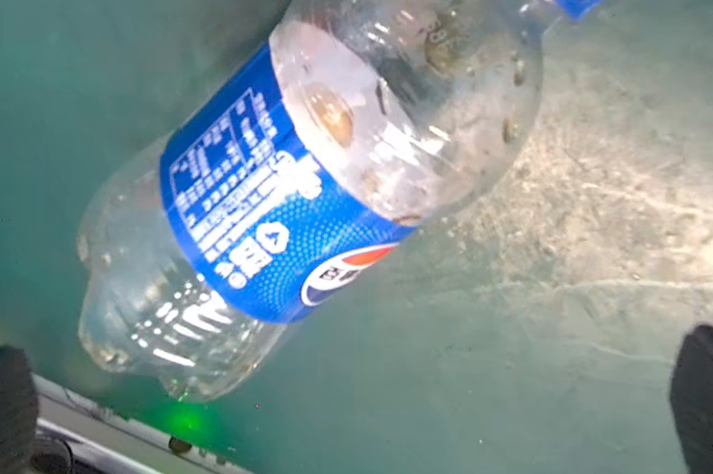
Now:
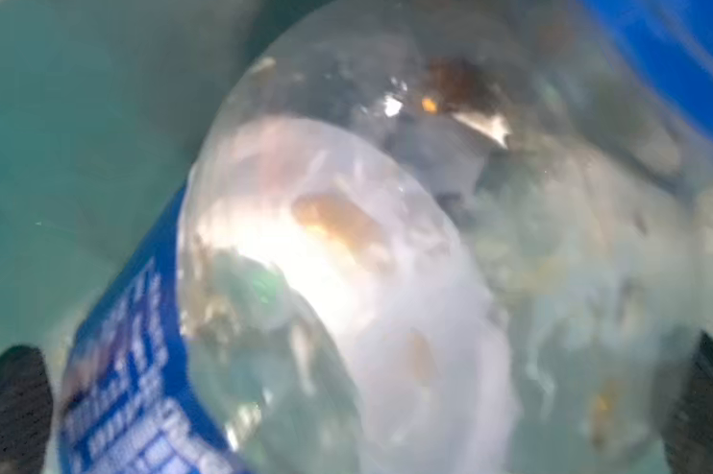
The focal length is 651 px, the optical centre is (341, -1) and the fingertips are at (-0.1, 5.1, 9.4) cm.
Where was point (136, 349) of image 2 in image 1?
[247, 136]
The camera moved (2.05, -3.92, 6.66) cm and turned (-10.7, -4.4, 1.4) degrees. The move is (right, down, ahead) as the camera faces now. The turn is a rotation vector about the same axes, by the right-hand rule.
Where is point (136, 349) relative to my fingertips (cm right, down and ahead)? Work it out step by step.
In image 1: (247, 136)
Lens distortion: small
With the camera's turn undone = (247, 136) rotated by (10.7, 4.4, -1.4) degrees = (301, 13)
Parallax in y = 13 - 349 = -336 px
Pixels from centre = 13 - (-1) = 14 px
Depth = (focal length * move down - pixels from centre * move ahead) / parallax = (651 * (-3.92) - 14 * 6.66) / (-336) = (-2551.92 - 93.24) / (-336) = -2645.16 / (-336) = 7.9 cm
Right of the camera ≈ -2.5 cm
Down from the camera ≈ 3.9 cm
Offset = (right, down, depth) - fingertips = (-2.5, 3.9, 7.9) - (-0.1, 5.1, 9.4) = (-2.4, -1.2, -1.5) cm
Would closing now pinch that exact spot? maybe
